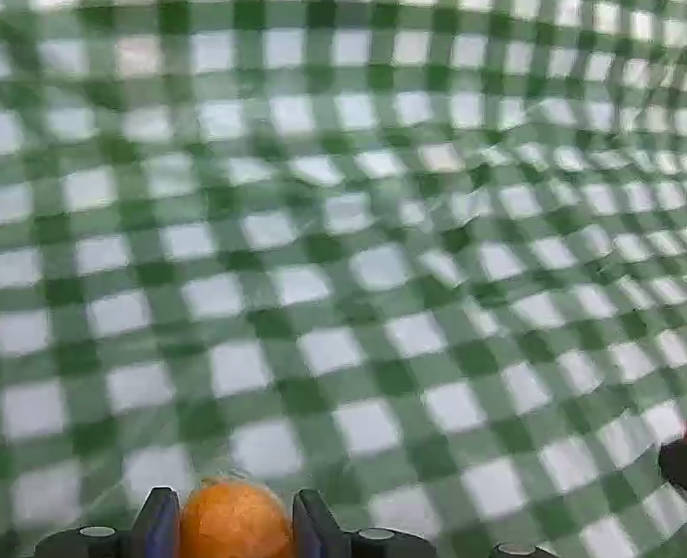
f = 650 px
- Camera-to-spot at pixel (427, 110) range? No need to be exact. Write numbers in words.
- Five hundred eighty-one millimetres.
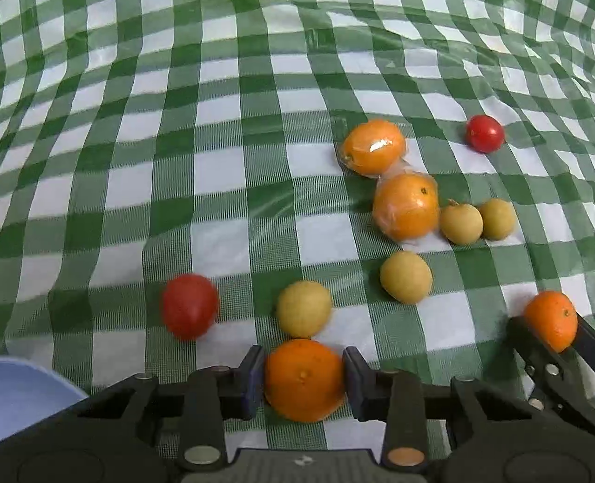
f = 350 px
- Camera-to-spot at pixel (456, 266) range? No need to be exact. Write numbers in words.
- One hundred eighty-eight millimetres.
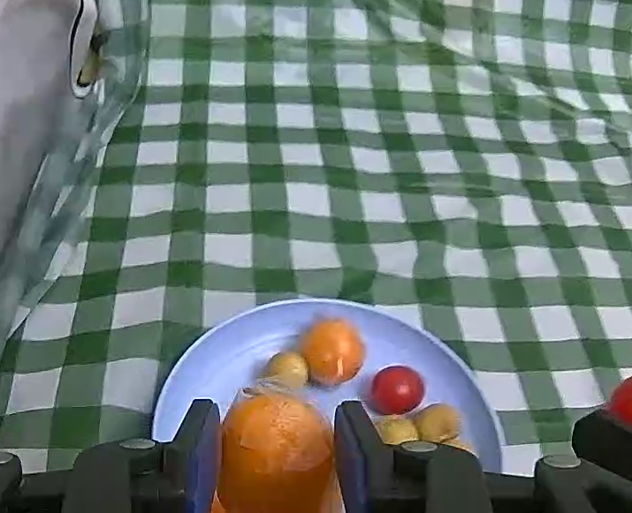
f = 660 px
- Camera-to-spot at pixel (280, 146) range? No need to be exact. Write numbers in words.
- Five hundred forty-six millimetres.
